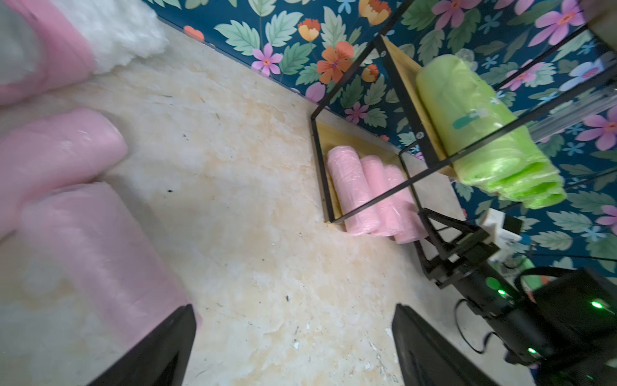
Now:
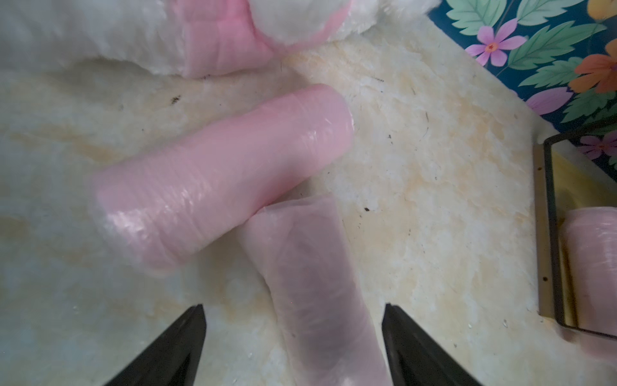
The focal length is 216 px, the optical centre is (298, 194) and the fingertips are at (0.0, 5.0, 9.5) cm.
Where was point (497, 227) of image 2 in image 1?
[286, 178]
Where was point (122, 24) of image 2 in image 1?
out of view
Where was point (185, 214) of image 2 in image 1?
out of view
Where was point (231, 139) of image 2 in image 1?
out of view
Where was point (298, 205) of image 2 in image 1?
[57, 194]
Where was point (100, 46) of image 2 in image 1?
out of view
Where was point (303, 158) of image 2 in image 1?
[66, 162]
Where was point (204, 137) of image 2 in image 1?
out of view
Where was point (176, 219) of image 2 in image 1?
out of view
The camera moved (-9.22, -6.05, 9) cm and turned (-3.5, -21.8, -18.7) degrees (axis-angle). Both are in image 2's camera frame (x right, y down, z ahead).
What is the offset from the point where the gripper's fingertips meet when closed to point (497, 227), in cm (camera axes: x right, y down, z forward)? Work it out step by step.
Match in image 1: (286, 178)
Lens distortion: small
With the camera's turn undone = (286, 178) rotated by (3.5, 21.8, 18.7) degrees = (378, 174)
Disparity in x = 378 − 497 = -119 px
Pixels from centre = 378 − 298 = 80 px
Depth = (focal length × move right − pixels from centre × move ahead) / disparity = (216 × (-9.22) − 80 × 9) / (-119) = (-1991.52 − 720) / (-119) = -2711.52 / (-119) = 22.8 cm
Right of the camera ≈ 21.2 cm
Down from the camera ≈ 3.3 cm
Offset = (right, down, depth) − fingertips = (21.2, 3.3, 22.8) − (0.0, 5.0, 9.5) = (21.2, -1.7, 13.3) cm
If I closed now, would that point be between the fingertips? no
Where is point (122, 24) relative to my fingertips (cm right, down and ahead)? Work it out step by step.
Match in image 1: out of view, so can't triangulate
Estimated depth ≈ 7.9 cm
Right of the camera ≈ -6.4 cm
Down from the camera ≈ -5.9 cm
Offset = (right, down, depth) − fingertips = (-6.4, -5.9, 7.9) − (0.0, 5.0, 9.5) = (-6.4, -10.9, -1.6) cm
If I closed now, would that point be between the fingertips? no
